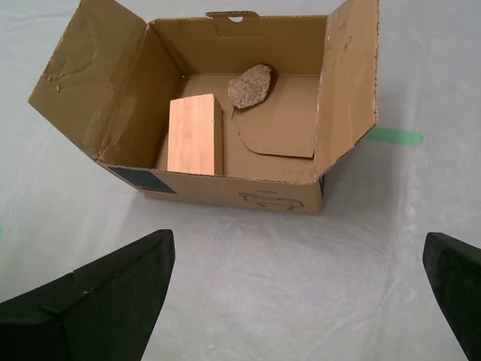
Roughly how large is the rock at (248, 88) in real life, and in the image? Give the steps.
Real span ≈ 5.8 cm
Opposite edges: (230, 98), (270, 78)
Apparent span = √((270 − 230)² + (98 − 78)²) = 45 px
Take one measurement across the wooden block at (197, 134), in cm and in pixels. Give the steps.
Real span ≈ 6.4 cm
Opposite edges: (168, 134), (222, 134)
Apparent span = 222 − 168 = 54 px
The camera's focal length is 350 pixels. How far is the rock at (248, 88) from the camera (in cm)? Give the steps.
Distance from the camera = focal length × real span / apparent span = 350 × 5.8 / 45 = 45.1 cm
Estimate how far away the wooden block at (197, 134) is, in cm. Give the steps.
Distance from the camera = focal length × real span / apparent span = 350 × 6.4 / 54 = 41.5 cm
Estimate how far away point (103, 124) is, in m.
0.370
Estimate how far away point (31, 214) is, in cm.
46.9
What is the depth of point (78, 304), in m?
0.062
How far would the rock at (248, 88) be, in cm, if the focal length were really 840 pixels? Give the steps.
Distance from the camera = focal length × real span / apparent span = 840 × 5.8 / 45 = 108.3 cm
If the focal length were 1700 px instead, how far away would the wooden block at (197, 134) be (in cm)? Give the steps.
Distance from the camera = focal length × real span / apparent span = 1700 × 6.4 / 54 = 201.5 cm
